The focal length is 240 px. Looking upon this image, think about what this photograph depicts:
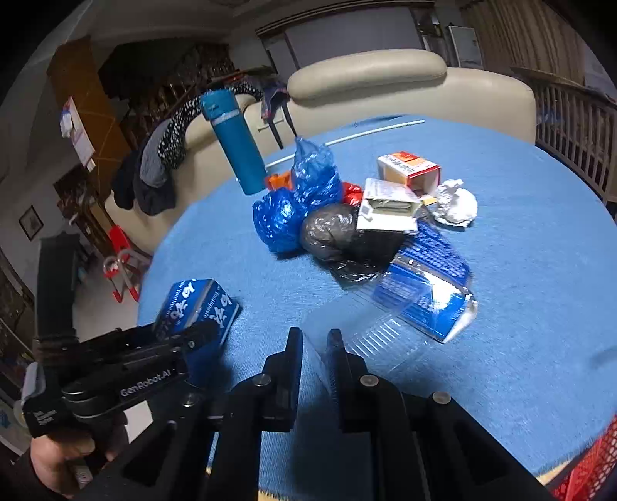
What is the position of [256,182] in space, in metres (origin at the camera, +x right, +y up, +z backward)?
(-0.108, 0.174, -0.432)

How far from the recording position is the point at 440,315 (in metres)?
0.14

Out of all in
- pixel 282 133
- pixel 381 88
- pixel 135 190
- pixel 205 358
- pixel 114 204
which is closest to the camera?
pixel 205 358

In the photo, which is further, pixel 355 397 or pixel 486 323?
pixel 486 323

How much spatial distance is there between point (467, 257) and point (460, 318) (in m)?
0.07

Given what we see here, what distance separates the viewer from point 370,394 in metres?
0.07

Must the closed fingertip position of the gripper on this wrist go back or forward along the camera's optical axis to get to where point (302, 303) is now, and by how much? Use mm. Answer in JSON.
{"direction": "forward", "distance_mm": 74}

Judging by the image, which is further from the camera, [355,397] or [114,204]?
[114,204]

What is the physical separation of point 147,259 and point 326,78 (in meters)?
1.80

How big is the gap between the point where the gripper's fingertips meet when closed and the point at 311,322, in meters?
0.05

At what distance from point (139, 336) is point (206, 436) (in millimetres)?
163

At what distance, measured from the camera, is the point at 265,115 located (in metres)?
0.69

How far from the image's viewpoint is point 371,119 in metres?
0.62

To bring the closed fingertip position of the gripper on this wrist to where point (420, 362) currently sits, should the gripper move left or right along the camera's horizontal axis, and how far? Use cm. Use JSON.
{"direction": "right", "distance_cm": 6.8}

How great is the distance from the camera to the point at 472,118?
50.0cm

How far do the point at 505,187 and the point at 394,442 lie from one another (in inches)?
13.49

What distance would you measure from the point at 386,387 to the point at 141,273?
7.103ft

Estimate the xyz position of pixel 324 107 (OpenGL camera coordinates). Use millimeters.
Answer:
(39, 532, -637)

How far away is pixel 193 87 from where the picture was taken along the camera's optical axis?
2.41 m

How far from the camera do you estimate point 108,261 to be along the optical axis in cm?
145.2

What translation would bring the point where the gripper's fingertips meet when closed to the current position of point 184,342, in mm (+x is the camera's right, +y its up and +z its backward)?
(-81, -8, 0)

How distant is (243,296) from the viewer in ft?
0.77

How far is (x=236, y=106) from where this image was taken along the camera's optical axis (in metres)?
0.34

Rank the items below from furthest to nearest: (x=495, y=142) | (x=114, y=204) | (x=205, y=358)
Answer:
(x=114, y=204) → (x=495, y=142) → (x=205, y=358)

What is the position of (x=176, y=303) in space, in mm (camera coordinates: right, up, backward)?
(-120, -28, -185)

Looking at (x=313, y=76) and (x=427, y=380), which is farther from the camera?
(x=313, y=76)

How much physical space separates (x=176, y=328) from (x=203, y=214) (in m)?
0.36
